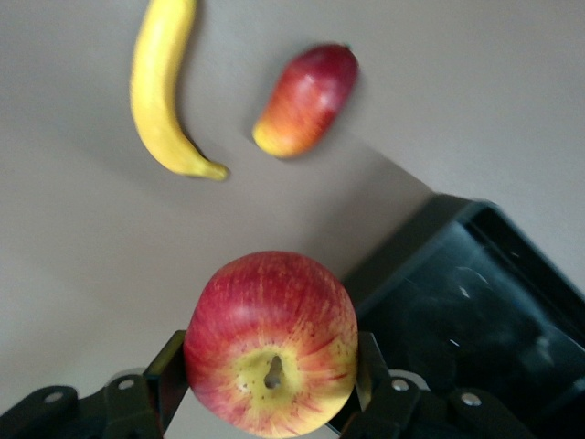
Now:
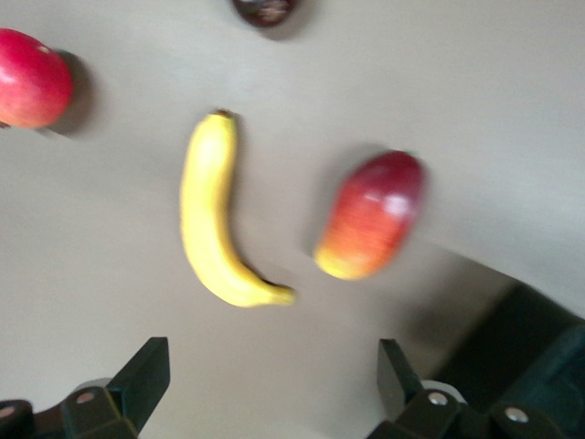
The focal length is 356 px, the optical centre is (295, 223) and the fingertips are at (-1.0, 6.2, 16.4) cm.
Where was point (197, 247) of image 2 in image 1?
[143, 103]
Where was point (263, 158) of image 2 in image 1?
[217, 36]
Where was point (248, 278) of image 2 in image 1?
[186, 146]
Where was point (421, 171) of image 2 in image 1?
[356, 64]
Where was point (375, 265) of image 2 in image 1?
[304, 145]
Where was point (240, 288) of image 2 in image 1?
[178, 154]
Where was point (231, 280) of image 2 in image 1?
[170, 144]
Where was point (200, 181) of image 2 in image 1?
[155, 36]
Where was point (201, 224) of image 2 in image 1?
[150, 80]
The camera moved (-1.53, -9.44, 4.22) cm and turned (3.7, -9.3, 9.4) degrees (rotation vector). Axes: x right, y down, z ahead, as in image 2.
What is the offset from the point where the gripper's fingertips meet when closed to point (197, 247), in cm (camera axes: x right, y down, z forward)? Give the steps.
In image 1: (143, 103)
Lens distortion: small
Corrected for the turn = (143, 103) rotated by (-3.7, 9.3, -9.4) degrees = (195, 154)
Parallax in y = 154 − 247 = -93 px
Pixels from centre = 154 − 223 = -69 px
Depth = (focal length × move down − pixels from centre × move ahead) / parallax = (356 × (-9.44) − (-69) × 4.22) / (-93) = (-3360.64 − (-291.18)) / (-93) = -3069.46 / (-93) = 33.0 cm
Right of the camera = (x − centre x) × depth / focal length = (197 − 295) × 33.0 / 356 = -9.1 cm
Down from the camera = (y − centre y) × depth / focal length = (247 − 223) × 33.0 / 356 = 2.2 cm
Offset = (right, down, depth) − fingertips = (-9.1, 2.2, 33.0) − (-1.0, 6.2, 16.4) = (-8.1, -4.0, 16.6) cm
Between the fingers? no
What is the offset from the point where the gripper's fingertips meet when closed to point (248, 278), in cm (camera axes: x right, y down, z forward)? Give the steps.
In image 1: (186, 146)
Lens distortion: small
Corrected for the turn = (186, 146) rotated by (-3.7, 9.3, -9.4) degrees = (239, 185)
Parallax in y = 185 − 278 = -93 px
Pixels from centre = 185 − 223 = -38 px
Depth = (focal length × move down − pixels from centre × move ahead) / parallax = (356 × (-9.44) − (-38) × 4.22) / (-93) = (-3360.64 − (-160.36)) / (-93) = -3200.28 / (-93) = 34.4 cm
Right of the camera = (x − centre x) × depth / focal length = (248 − 295) × 34.4 / 356 = -4.5 cm
Down from the camera = (y − centre y) × depth / focal length = (278 − 223) × 34.4 / 356 = 5.3 cm
Offset = (right, down, depth) − fingertips = (-4.5, 5.3, 34.4) − (-1.0, 6.2, 16.4) = (-3.5, -0.9, 18.0) cm
Between the fingers? no
